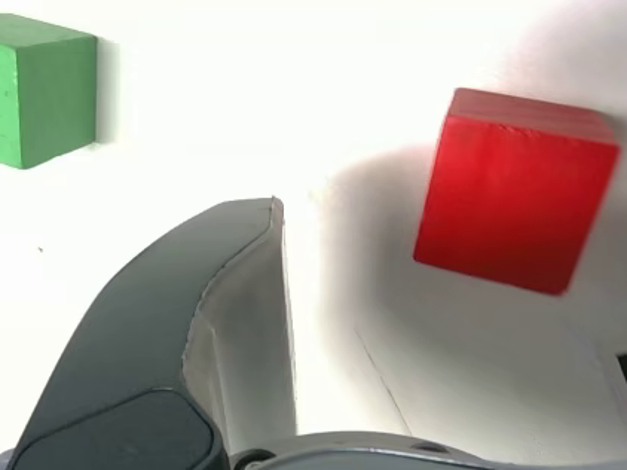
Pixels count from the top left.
In the real world, how wide is the red cube @ (516, 189) (centimeters)? Return JSON. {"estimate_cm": 4.0}
Measure the straight-line distance from the red cube @ (516, 189) to the green cube @ (3, 87). In centimeters, please. Return JSON. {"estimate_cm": 15.2}
Which is farther from the spot the photo was taken from, the green cube @ (3, 87) or the red cube @ (516, 189)? Return JSON. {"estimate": "green cube"}
